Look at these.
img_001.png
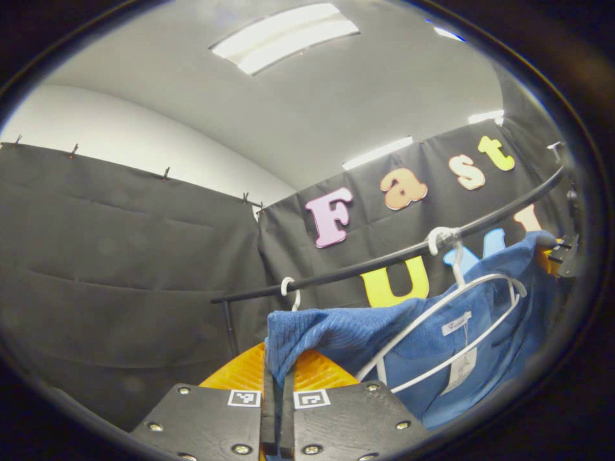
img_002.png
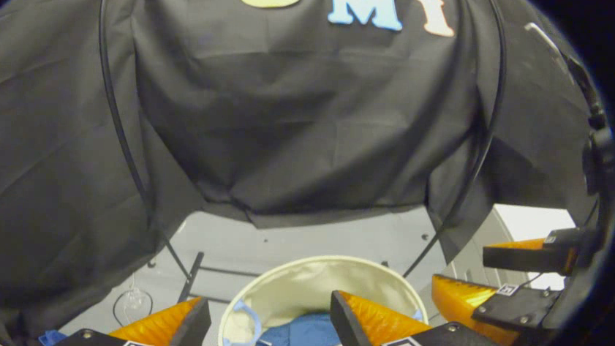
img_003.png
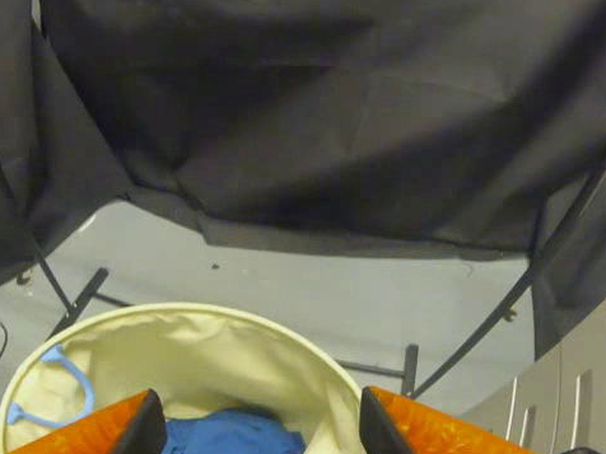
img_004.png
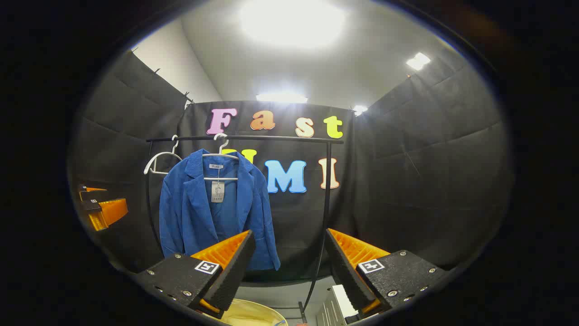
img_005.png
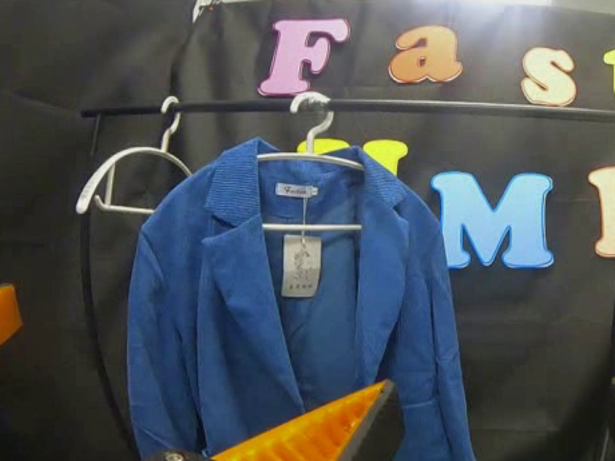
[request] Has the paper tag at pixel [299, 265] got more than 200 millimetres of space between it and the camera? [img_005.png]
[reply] Yes
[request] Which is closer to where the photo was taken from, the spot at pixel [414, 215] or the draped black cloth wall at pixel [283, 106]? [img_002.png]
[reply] draped black cloth wall at pixel [283, 106]
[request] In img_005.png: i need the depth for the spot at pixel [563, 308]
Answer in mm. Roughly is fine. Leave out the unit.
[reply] 962
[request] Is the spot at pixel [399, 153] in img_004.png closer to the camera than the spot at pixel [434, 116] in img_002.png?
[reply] Yes
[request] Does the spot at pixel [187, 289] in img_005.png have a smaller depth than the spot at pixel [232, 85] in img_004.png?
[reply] Yes
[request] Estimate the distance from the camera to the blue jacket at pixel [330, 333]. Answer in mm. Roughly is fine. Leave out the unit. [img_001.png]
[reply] 111
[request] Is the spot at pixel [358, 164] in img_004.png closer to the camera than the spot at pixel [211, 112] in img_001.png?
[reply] Yes
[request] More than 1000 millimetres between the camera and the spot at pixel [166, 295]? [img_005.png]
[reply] No
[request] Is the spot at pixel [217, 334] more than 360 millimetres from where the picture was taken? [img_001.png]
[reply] Yes
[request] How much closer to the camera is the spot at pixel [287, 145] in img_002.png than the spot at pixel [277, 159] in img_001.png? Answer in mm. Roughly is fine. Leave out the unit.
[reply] 1666
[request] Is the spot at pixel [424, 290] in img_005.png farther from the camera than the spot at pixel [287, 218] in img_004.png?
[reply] No
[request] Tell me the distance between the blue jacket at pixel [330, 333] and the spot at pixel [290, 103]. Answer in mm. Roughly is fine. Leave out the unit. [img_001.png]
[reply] 2468
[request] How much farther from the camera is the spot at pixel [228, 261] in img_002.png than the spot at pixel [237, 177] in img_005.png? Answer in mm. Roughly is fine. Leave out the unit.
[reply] 553
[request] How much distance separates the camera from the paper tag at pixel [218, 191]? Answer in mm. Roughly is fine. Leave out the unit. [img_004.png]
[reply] 482
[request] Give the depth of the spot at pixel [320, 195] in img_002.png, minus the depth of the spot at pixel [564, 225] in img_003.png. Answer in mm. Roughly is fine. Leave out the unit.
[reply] 777
